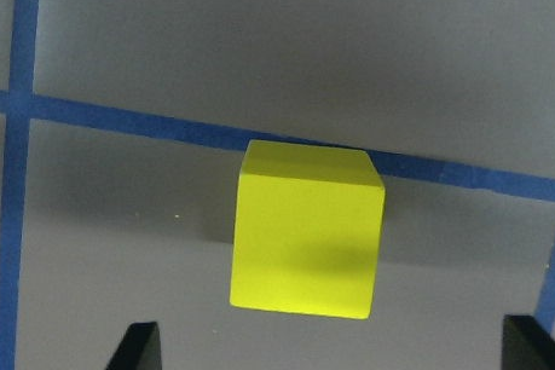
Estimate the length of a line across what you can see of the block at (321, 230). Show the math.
Physical size ≈ 4.7 cm
Opposite edges: (235, 223), (379, 236)
Size in the image = √((379 − 235)² + (236 − 223)²) = 145 px
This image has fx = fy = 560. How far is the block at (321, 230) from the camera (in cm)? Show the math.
Distance from the camera = focal length × physical size / size in the image = 560 × 4.7 / 145 = 18.2 cm
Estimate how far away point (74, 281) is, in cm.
24.7
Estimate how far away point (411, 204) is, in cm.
23.8
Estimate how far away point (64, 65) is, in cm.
23.0
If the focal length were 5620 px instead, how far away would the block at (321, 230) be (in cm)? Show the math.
Distance from the camera = focal length × physical size / size in the image = 5620 × 4.7 / 145 = 182.2 cm
